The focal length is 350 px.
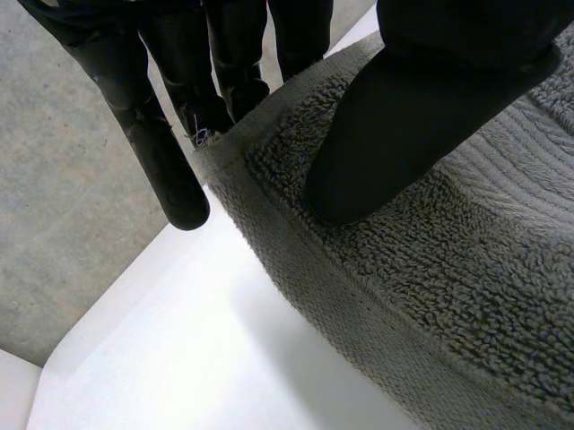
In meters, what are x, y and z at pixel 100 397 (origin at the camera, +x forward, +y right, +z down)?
(0.339, -0.183, 0.175)

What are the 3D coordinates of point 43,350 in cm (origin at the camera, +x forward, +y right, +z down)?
(53.4, -37.4, 20.4)

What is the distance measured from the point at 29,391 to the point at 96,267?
0.594ft

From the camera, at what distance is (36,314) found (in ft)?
1.713

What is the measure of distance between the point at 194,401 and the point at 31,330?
0.426 meters

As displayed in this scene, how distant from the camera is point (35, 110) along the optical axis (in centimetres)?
47.9

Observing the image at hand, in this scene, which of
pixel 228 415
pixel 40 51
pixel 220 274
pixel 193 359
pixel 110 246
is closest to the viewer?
pixel 228 415

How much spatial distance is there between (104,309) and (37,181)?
20.6cm

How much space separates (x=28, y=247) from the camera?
504 mm

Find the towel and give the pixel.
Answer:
[466, 270]

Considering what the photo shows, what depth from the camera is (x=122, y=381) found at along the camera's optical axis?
331mm

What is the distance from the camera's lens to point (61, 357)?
489 millimetres

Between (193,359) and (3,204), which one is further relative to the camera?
(3,204)

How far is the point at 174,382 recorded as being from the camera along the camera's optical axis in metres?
0.274

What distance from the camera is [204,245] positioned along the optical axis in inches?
16.78

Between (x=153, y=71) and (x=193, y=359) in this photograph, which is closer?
(x=193, y=359)

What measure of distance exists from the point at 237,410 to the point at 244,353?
0.040 meters

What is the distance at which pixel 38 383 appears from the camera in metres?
0.488
